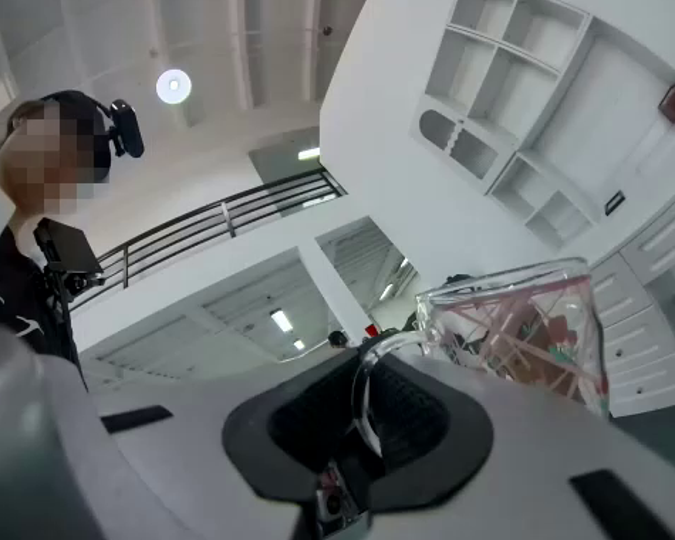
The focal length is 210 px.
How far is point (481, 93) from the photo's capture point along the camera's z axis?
0.71m

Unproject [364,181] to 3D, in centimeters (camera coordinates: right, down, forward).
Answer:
(30.8, -105.2, 238.9)

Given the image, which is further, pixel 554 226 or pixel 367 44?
pixel 367 44

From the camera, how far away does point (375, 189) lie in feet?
7.44

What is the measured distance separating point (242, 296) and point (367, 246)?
2.15 m

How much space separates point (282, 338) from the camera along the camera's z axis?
4948 millimetres

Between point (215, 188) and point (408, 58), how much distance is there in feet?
9.38

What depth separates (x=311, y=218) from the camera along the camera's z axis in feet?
8.36

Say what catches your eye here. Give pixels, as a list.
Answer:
- thin handle [365, 374]

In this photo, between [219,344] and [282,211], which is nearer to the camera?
[282,211]

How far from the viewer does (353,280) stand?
4.62 m

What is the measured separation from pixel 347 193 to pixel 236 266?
1768 mm

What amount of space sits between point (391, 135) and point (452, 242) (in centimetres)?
109.7

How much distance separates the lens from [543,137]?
0.68 meters

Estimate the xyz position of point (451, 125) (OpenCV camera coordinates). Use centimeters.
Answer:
(61.4, -78.9, 91.9)

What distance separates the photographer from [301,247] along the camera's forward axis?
235.8cm

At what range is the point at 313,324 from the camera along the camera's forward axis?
5090 millimetres

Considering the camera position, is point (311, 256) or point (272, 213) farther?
point (272, 213)
